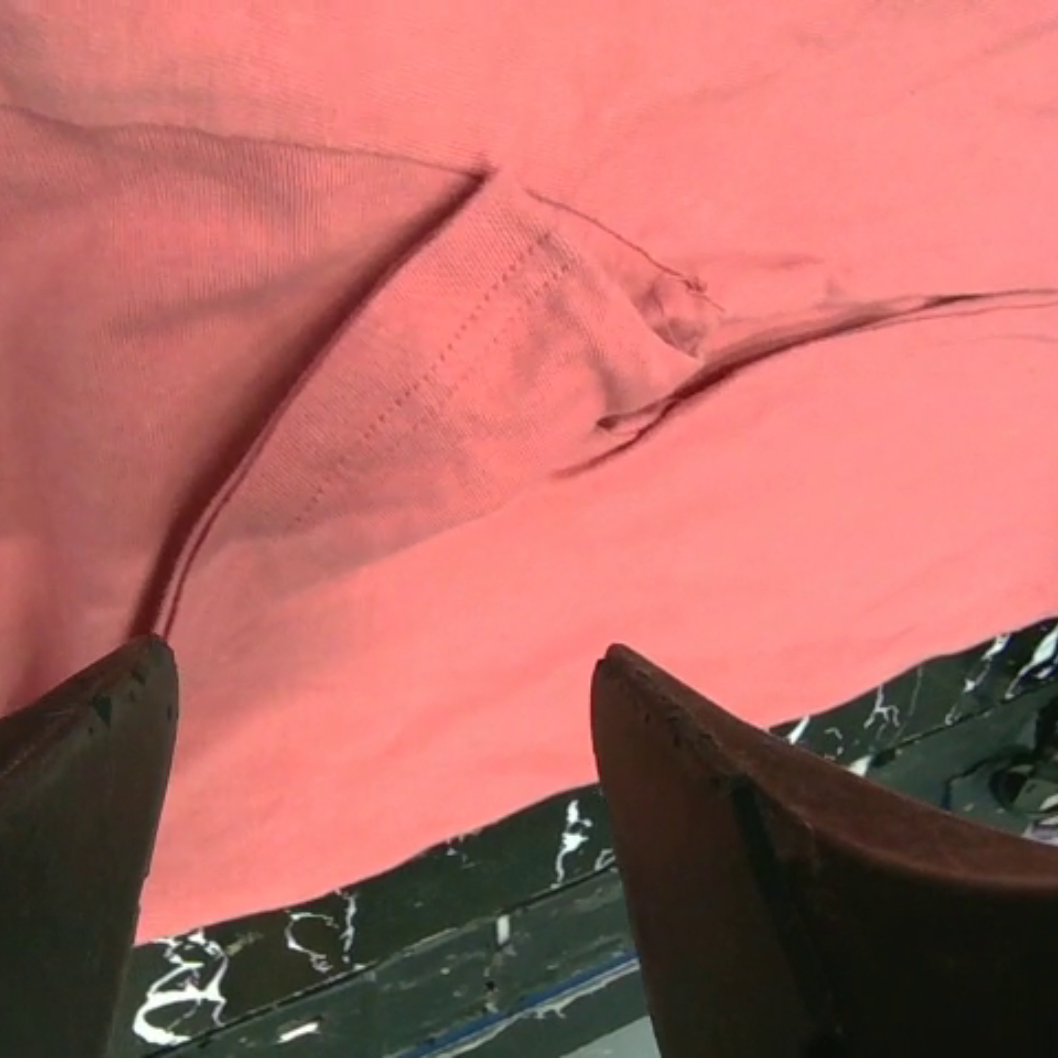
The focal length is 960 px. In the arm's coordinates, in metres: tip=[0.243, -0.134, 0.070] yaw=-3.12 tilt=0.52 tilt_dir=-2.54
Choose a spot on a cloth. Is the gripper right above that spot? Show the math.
Cloth: at (402, 347)
Spot straight below the gripper: (276, 503)
Offset right in the image ≈ 0.026 m
Offset up in the image ≈ 0.029 m
Image right, in the arm's axes = (cos(yaw), sin(yaw)) = (cos(-3.12), sin(-3.12)) = (-1.000, -0.022)
Image up, in the arm's axes = (-sin(yaw), cos(yaw)) = (0.022, -1.000)
Move = offset right × image right + offset up × image up = 0.026 × (-1.000, -0.022) + 0.029 × (0.022, -1.000) = (-0.025, -0.030) m
Goal = tip + move = (0.243, -0.134) + (-0.025, -0.030) = (0.218, -0.164) m
Distance to move = √((-0.025)² + (-0.030)²) = 0.039 m
Lined up (within 0.02 m)? 0.039 ≥ 0.02, so no
